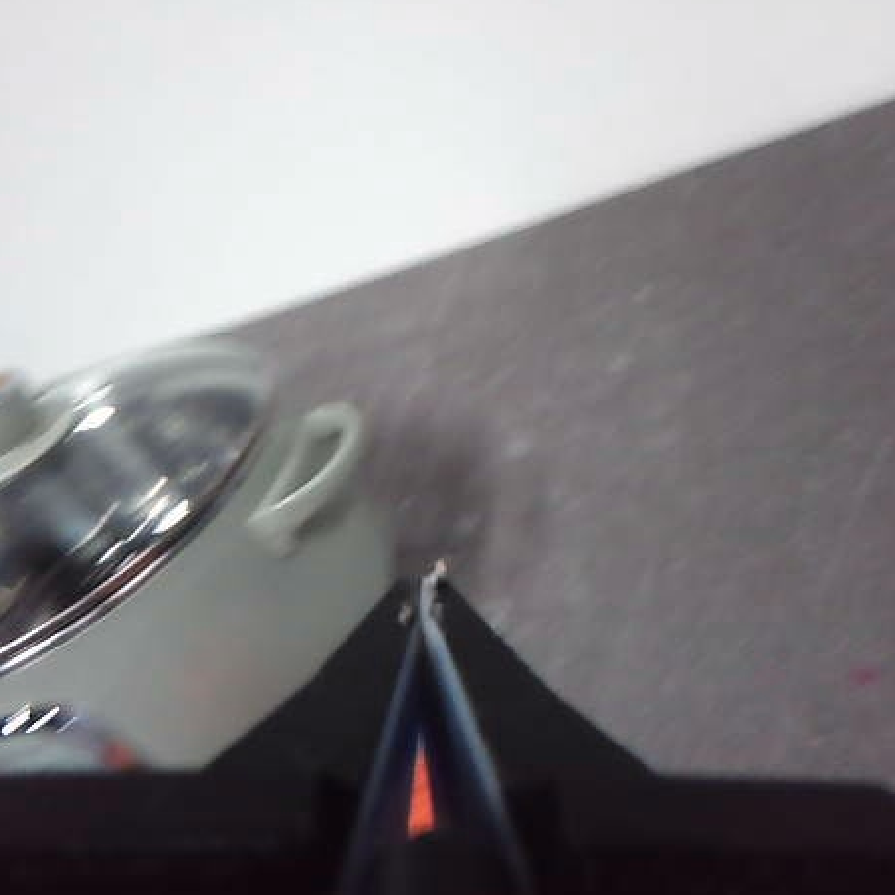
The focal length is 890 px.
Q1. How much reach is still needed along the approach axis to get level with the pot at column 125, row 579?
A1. About 16.7 centimetres.

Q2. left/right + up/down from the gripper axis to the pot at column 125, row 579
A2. Shift 10.7 centimetres to the left and 9.6 centimetres down.

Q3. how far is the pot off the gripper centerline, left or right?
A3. Approximately 10.7 centimetres to the left.

